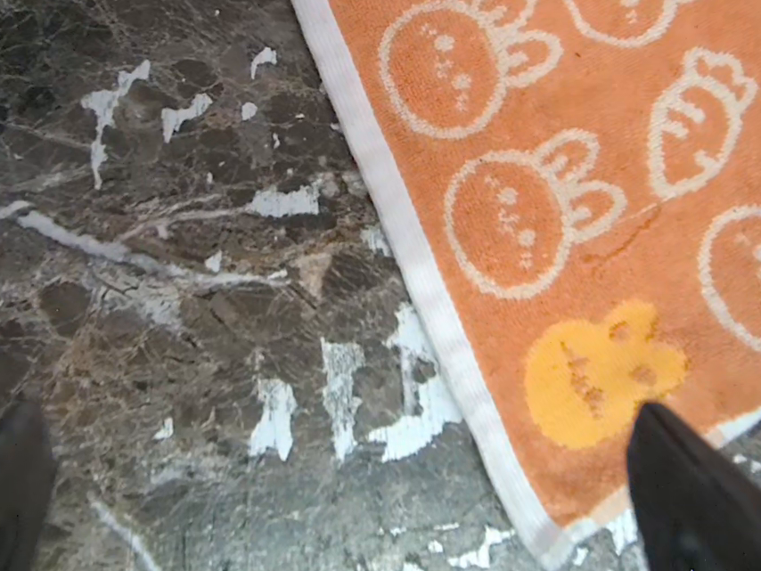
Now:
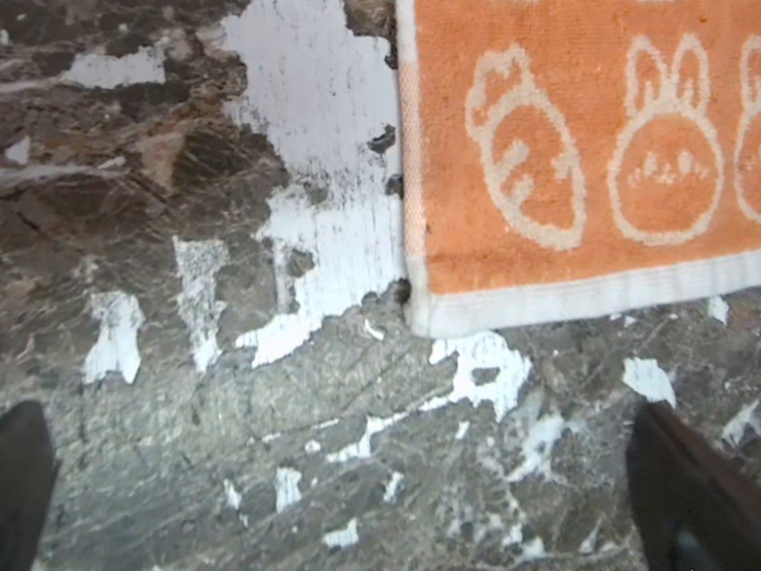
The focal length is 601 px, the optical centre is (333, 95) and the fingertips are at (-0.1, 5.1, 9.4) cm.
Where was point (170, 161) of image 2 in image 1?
[320, 276]
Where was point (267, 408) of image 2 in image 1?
[395, 502]
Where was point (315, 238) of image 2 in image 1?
[436, 349]
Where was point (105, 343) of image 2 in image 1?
[266, 422]
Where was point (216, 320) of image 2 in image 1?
[352, 413]
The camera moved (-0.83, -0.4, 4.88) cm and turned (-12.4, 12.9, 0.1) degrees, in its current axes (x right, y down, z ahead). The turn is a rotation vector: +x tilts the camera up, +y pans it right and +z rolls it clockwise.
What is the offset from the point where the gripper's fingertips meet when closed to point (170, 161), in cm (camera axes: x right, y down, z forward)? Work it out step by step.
Match in image 1: (320, 276)
Lens distortion: small, but non-square pixels can throw off triangulation
Depth by eye ≈ 16.5 cm
Right of the camera = (x - centre x) * depth / focal length = (170 - 333) * 16.5 / 601 = -4.5 cm
Down from the camera = (y - centre y) * depth / focal length = (161 - 95) * 16.5 / 601 = 1.8 cm
From the fingertips = (right, down, depth) - fingertips = (-4.5, 1.8, 16.5) - (-0.1, 5.1, 9.4) = (-4.4, -3.3, 7.1) cm
Is that point where the fingertips would close? no
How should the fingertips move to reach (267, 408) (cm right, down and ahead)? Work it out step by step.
Match in image 1: (395, 502)
Lens distortion: small, but non-square pixels can throw off triangulation
Depth by eye ≈ 17.5 cm
Right of the camera ≈ -1.9 cm
Down from the camera ≈ 8.5 cm
From the fingertips = (right, down, depth) - fingertips = (-1.9, 8.5, 17.5) - (-0.1, 5.1, 9.4) = (-1.8, 3.4, 8.1) cm
Is that point where the fingertips would close? no
